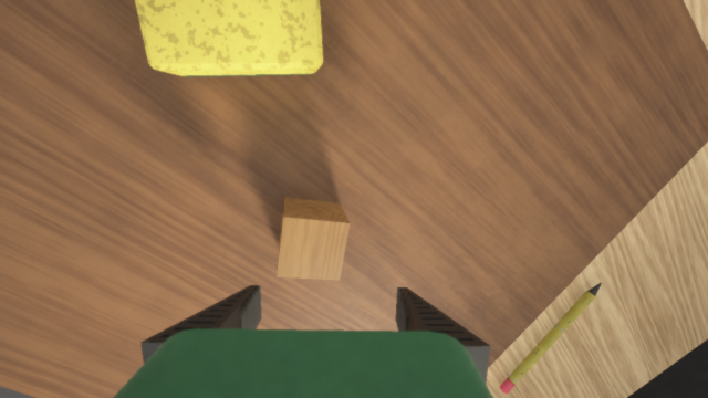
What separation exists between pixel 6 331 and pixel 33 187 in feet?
0.292

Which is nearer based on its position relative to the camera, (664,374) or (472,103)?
(472,103)

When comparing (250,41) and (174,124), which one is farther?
(174,124)

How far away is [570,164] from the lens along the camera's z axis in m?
0.213

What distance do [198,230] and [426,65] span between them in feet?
0.528

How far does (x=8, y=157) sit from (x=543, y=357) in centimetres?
39.2

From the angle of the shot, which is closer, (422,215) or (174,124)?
(174,124)

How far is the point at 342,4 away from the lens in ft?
0.513

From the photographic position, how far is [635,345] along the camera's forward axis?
292 mm

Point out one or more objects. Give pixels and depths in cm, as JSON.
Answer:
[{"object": "block", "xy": [312, 240], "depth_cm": 15.5}, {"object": "pen", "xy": [550, 338], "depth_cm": 25.7}]

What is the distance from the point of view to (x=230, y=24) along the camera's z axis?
119mm

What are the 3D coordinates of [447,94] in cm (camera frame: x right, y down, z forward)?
(5.5, -6.2, 18.1)

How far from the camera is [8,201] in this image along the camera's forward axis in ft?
0.502

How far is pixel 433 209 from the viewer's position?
202mm

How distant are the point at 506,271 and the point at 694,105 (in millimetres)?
178

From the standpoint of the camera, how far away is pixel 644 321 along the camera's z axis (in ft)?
0.932

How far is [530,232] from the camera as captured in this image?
0.734ft

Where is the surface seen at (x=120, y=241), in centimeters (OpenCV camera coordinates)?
(-13.0, 2.4, 16.9)
